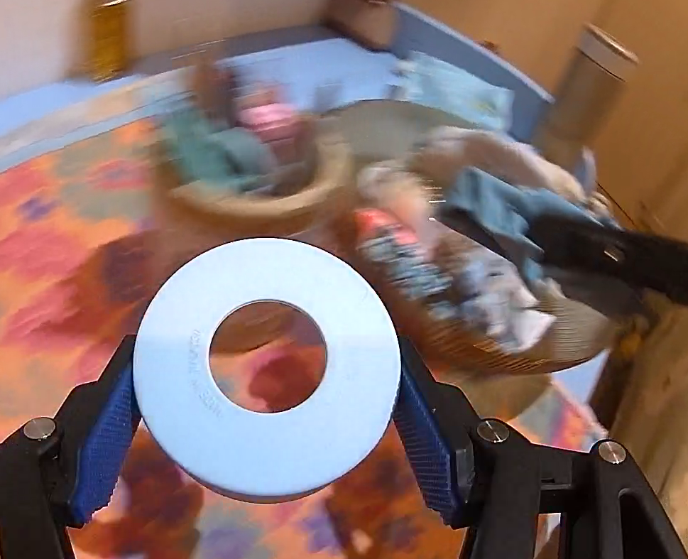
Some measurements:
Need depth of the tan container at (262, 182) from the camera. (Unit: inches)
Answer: 7.6
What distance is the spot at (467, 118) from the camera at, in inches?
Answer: 18.2
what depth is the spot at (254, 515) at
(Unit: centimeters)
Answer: 20.4
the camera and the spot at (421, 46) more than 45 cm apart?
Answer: yep
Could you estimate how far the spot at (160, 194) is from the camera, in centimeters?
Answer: 16.8
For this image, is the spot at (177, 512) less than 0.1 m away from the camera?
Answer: nope
